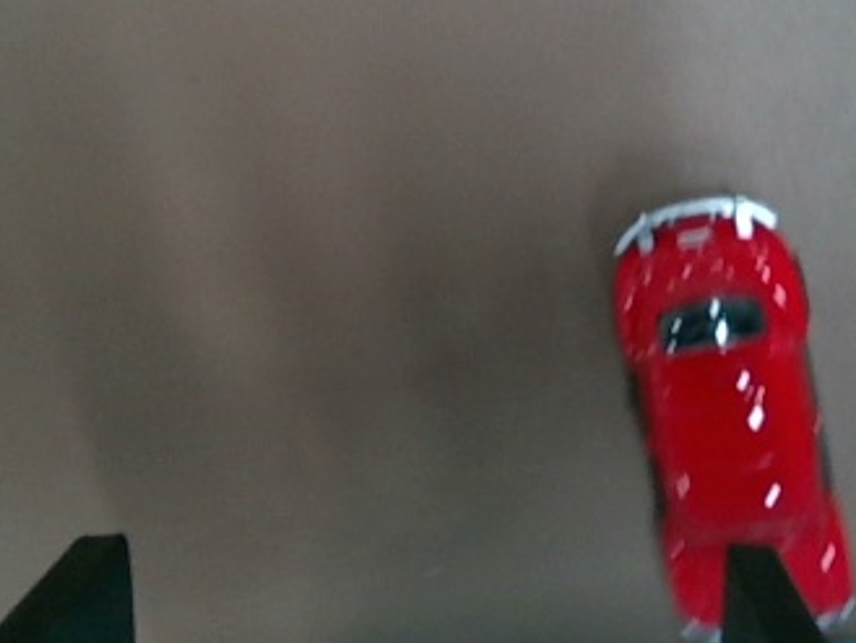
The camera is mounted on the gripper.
Is the toy @ (708, 282) positioned less than 7 cm from the arm's fingertips? Format: JSON
Answer:
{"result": false}
